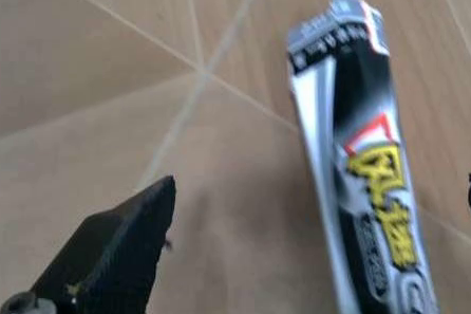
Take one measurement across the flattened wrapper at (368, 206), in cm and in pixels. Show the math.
Actual size: about 3.6 cm
Edge pixels: (322, 216), (414, 198)
Size in pixels = sqrt((414 - 322)^2 + (216 - 198)^2) = 94 px
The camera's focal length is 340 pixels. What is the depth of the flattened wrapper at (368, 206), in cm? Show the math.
Depth = focal length * actual size / size in pixels = 340 * 3.6 / 94 = 13.0 cm
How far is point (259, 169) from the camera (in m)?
0.173
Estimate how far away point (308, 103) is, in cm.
14.9
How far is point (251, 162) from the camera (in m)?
0.175
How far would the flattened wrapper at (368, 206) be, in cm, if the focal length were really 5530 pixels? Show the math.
Depth = focal length * actual size / size in pixels = 5530 * 3.6 / 94 = 211.8 cm
